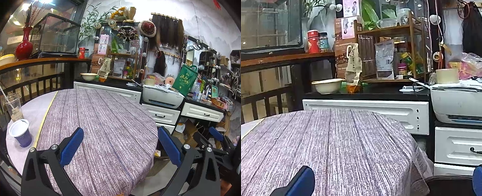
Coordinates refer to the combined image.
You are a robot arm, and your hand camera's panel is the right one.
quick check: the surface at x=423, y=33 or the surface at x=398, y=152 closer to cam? surface at x=398, y=152
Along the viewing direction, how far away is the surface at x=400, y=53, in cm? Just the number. 111.2
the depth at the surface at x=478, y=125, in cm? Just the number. 68.1
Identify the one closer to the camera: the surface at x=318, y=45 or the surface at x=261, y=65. surface at x=261, y=65
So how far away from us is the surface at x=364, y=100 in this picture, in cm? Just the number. 97.6
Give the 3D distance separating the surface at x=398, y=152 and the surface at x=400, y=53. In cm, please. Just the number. 81.7
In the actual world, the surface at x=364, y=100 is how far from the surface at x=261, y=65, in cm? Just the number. 63.6
